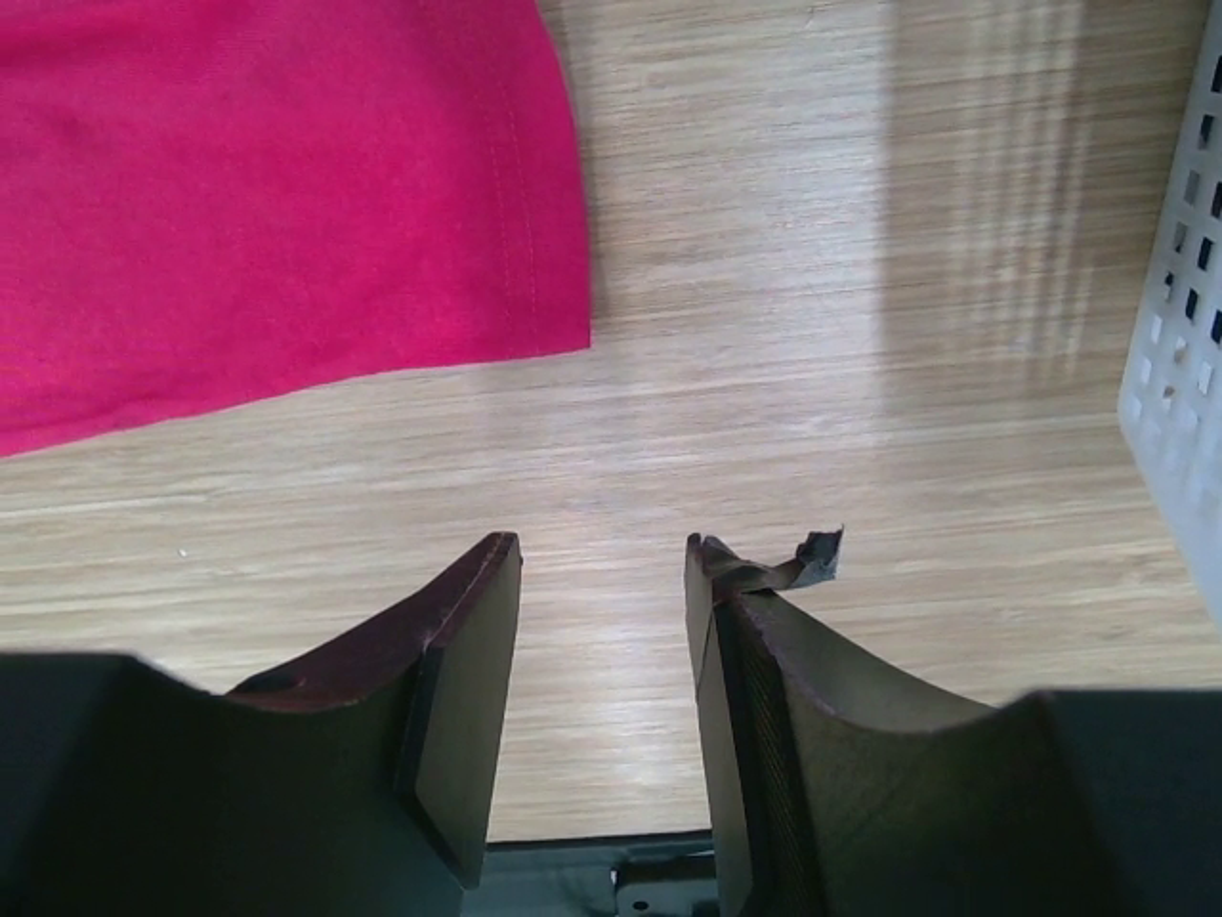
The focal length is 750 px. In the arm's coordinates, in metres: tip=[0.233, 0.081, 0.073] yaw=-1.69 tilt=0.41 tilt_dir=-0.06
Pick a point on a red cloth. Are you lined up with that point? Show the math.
Red cloth: at (264, 199)
Spot straight below the gripper: (610, 419)
Error right in the picture ≈ -0.084 m
Error up in the picture ≈ 0.058 m
Picture right, in the arm's axes = (cos(yaw), sin(yaw)) = (cos(-1.69), sin(-1.69)) = (-0.119, -0.993)
Picture up, in the arm's axes = (-sin(yaw), cos(yaw)) = (0.993, -0.119)
Move = error right × picture right + error up × picture up = -0.084 × (-0.119, -0.993) + 0.058 × (0.993, -0.119) = (0.068, 0.077) m
Goal = tip + move = (0.233, 0.081) + (0.068, 0.077) = (0.301, 0.158) m
Distance to move = √(0.068² + 0.077²) = 0.103 m
Lined up (within 0.02 m)? 0.103 ≥ 0.02, so no
